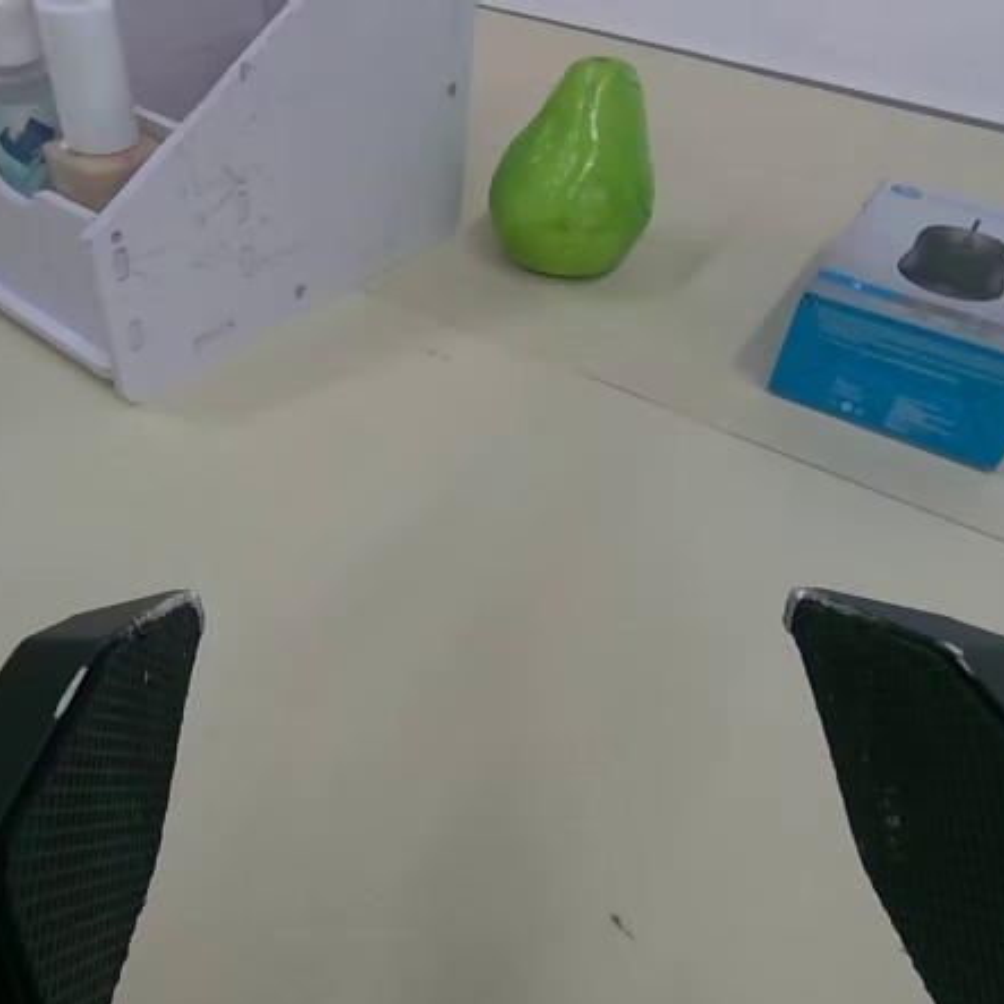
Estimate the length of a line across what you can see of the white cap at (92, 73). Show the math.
Real span ≈ 2.5 cm
Endpoints: (52, 82), (126, 66)
Span in pixels = √((126 - 52)² + (82 - 66)²) = 76 px
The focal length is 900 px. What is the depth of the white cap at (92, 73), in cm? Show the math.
Distance = focal length × real span / span in pixels = 900 × 2.5 / 76 = 29.6 cm
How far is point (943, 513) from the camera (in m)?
0.288
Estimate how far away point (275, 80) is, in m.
0.296
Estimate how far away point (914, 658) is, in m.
0.079
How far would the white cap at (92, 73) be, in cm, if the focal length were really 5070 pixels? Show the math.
Distance = focal length × real span / span in pixels = 5070 × 2.5 / 76 = 166.8 cm
